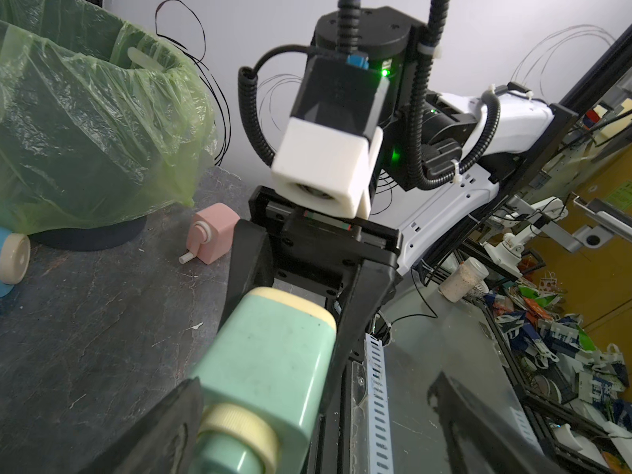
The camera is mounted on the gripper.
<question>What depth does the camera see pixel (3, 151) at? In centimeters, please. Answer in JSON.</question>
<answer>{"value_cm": 22.0}</answer>
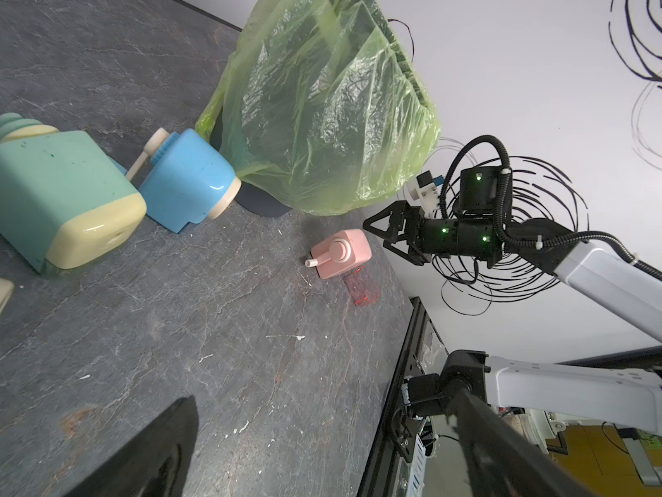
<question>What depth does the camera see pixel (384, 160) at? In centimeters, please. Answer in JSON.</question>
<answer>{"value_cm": 27.0}</answer>
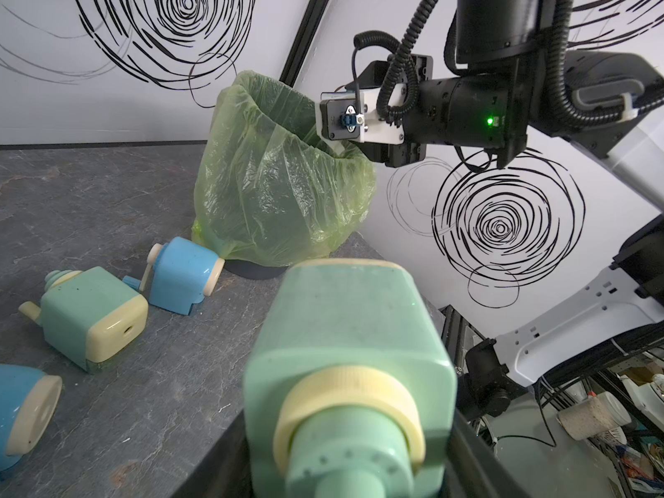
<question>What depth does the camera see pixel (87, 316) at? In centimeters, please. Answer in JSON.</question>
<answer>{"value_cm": 25.5}</answer>
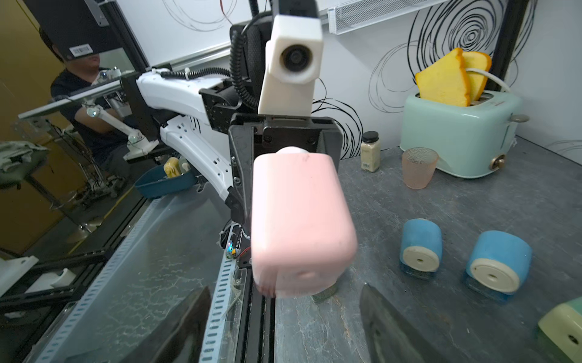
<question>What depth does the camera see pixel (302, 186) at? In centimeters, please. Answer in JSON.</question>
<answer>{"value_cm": 11.0}</answer>
